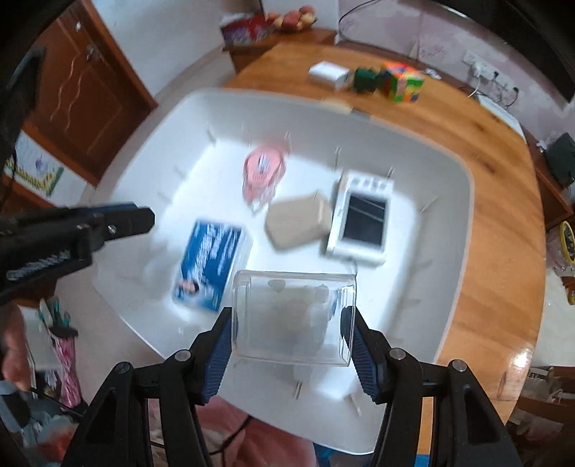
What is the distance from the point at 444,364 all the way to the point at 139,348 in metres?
1.197

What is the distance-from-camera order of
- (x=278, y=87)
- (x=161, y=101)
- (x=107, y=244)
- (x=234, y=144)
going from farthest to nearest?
(x=161, y=101) > (x=278, y=87) > (x=234, y=144) > (x=107, y=244)

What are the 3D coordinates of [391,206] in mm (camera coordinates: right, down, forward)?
(109, -52, 219)

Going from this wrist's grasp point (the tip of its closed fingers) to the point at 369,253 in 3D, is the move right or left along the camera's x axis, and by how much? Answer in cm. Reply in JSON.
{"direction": "right", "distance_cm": 6.8}

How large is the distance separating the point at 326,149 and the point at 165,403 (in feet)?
0.781

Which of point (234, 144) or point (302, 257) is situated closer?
point (302, 257)

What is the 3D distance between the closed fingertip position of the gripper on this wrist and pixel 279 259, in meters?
0.095

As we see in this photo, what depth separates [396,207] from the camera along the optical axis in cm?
21.9

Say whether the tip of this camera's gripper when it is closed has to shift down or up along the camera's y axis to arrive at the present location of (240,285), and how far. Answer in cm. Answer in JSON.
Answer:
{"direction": "up", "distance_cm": 2.2}

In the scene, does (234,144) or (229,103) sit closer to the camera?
(229,103)

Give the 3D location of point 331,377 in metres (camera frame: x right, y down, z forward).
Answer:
(0.038, 0.116, 0.183)

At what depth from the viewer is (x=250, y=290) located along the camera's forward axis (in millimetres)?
100

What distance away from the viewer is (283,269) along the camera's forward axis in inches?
8.47

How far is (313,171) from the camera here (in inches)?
9.40

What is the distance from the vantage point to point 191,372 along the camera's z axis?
2.64 inches

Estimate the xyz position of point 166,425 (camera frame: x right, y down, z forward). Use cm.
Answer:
(-3.5, 4.8, 4.0)

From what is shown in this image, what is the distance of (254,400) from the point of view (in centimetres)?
12.6

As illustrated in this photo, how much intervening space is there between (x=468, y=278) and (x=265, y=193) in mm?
247

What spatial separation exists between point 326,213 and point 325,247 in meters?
0.034

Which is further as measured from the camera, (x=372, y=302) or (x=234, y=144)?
(x=234, y=144)

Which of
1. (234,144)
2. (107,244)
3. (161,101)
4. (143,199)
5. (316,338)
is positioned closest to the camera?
(316,338)

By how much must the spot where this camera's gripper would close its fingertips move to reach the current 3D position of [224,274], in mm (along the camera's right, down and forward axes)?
(-59, -18, 56)

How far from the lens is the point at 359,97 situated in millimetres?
275

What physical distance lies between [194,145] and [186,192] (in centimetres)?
6.4

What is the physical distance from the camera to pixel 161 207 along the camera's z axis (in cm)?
23.7

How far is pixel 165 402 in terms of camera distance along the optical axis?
4.8 cm

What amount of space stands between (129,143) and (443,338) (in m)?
2.077
